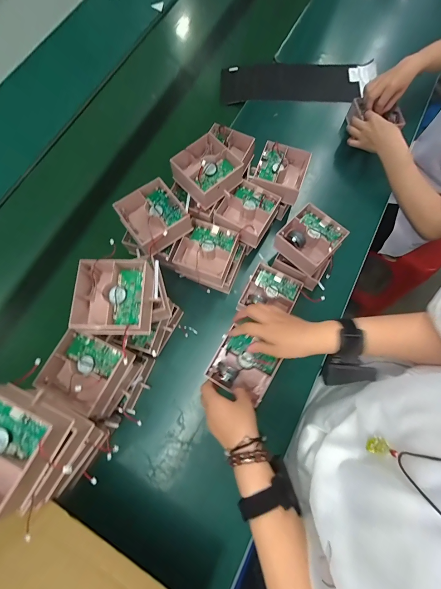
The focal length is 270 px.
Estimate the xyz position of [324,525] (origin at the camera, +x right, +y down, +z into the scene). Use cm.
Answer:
(9.8, 21.7, 25.5)

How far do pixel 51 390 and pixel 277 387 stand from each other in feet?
1.451

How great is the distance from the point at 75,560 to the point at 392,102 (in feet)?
3.304

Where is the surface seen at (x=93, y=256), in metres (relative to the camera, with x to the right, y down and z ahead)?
(-0.463, -0.138, 0.987)

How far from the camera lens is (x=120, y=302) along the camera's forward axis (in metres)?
0.394

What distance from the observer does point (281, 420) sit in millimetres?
577

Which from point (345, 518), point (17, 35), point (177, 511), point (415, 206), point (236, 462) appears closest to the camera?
point (345, 518)

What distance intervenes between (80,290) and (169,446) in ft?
1.077

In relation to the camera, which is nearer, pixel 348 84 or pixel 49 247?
pixel 348 84

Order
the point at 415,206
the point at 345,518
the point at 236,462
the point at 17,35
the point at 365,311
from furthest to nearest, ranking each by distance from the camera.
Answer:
1. the point at 365,311
2. the point at 17,35
3. the point at 415,206
4. the point at 236,462
5. the point at 345,518

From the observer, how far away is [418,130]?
43.43 inches

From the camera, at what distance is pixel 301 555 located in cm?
28.7

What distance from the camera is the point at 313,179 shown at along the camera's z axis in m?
0.672

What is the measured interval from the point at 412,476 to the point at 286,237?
400 mm

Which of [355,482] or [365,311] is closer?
[355,482]

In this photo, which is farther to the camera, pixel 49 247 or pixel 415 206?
pixel 49 247

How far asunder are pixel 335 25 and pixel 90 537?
1.584 m

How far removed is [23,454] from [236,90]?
3.114ft

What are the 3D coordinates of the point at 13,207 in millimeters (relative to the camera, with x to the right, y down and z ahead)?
(-599, -252, 786)

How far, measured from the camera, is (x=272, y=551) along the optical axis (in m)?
0.294

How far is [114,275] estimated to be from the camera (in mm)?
396

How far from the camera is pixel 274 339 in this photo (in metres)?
0.407

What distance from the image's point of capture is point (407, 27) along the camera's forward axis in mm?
963
